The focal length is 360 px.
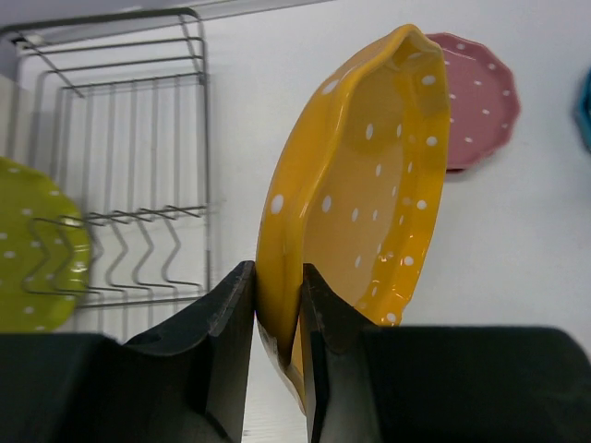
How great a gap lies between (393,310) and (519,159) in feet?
1.074

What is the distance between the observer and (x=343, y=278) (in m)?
0.213

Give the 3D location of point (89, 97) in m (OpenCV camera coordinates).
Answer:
(-0.288, -0.185, 0.509)

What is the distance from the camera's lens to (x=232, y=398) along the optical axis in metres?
0.080

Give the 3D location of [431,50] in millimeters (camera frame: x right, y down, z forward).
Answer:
(72, -92, 185)

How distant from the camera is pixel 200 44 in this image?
52.3cm

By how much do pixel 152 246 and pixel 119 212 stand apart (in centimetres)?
6.5

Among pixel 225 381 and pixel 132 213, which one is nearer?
pixel 225 381

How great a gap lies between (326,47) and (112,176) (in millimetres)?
345

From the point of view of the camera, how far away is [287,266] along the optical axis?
0.118 metres

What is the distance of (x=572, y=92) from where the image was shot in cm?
46.8

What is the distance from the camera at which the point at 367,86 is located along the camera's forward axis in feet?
0.572

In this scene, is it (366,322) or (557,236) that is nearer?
(366,322)

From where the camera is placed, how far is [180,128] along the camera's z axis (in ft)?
1.608

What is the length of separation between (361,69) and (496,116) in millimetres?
382

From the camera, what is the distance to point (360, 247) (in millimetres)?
224

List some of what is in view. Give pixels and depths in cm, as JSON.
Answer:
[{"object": "orange-yellow dotted plate", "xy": [369, 185], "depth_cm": 21.3}, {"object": "dish rack", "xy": [138, 138], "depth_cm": 48.9}]

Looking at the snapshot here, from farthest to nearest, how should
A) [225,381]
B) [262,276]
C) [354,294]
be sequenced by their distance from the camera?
[354,294]
[262,276]
[225,381]
